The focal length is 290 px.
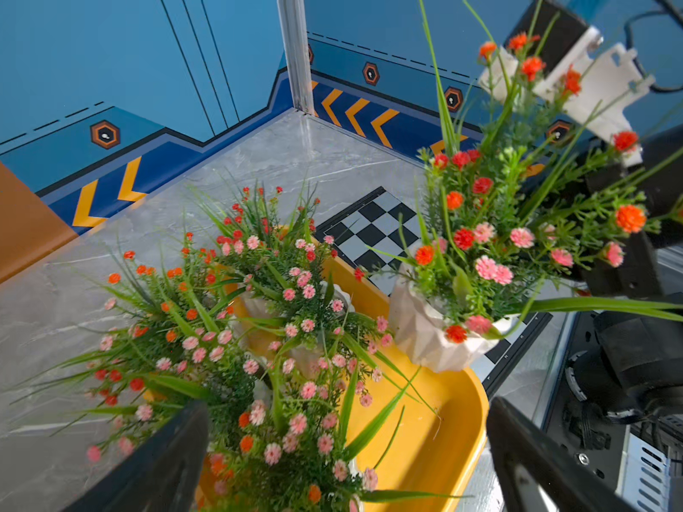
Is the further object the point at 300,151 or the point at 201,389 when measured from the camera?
the point at 300,151

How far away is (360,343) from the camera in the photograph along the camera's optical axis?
9.91 inches

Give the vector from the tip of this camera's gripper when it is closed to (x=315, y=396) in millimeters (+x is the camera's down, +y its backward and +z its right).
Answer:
(38, -96, -20)

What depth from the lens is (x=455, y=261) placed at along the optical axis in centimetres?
15.8

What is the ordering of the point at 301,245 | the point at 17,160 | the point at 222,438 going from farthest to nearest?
1. the point at 17,160
2. the point at 301,245
3. the point at 222,438

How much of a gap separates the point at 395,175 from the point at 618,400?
465 mm

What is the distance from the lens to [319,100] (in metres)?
0.79

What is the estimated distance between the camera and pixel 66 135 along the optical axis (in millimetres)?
476

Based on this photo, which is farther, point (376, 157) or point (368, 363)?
point (376, 157)

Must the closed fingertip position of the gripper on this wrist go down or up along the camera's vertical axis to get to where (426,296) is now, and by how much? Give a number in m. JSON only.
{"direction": "up", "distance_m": 0.025}

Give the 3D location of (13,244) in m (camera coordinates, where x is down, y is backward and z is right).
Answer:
(-0.018, -0.485, -0.538)

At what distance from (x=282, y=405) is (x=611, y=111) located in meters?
0.24

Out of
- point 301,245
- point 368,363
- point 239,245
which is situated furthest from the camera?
point 301,245

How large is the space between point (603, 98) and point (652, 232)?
70mm

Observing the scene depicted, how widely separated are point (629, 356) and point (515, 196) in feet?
0.77

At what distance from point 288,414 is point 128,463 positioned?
0.12m

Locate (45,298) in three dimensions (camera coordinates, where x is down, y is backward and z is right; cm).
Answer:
(6.1, -45.1, -45.1)

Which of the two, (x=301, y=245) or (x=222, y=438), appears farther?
(x=301, y=245)

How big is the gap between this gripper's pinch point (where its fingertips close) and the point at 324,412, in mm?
112

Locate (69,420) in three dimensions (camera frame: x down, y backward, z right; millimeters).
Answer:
(183, -352, -323)

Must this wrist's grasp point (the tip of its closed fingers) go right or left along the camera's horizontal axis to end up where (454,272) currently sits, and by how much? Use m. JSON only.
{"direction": "right", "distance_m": 0.061}

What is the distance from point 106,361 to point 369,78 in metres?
0.67

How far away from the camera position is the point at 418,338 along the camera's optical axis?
0.700ft

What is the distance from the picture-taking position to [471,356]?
205 mm

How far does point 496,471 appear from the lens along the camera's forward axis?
0.09m

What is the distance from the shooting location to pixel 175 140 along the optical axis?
2.005ft

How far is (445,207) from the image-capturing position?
0.15m
